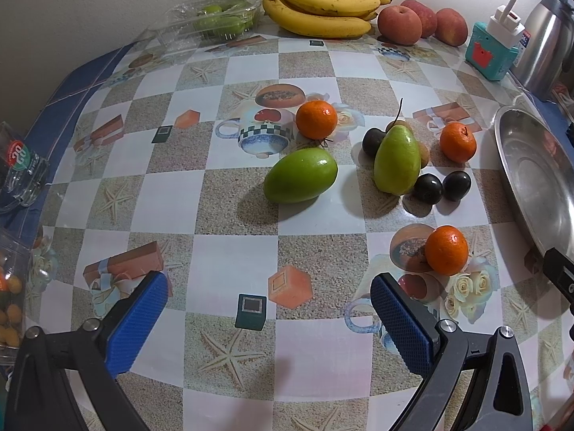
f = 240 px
Which direction, left or right, should a viewer glance to move from the green pear-shaped fruit at (396, 164) over to the green mango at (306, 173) in this picture?
1: right
2: left
2
In a frame centered on the green pear-shaped fruit at (396, 164) with image x pointing right, is the x coordinate of the green mango positive or negative?
1: negative
2: positive
1
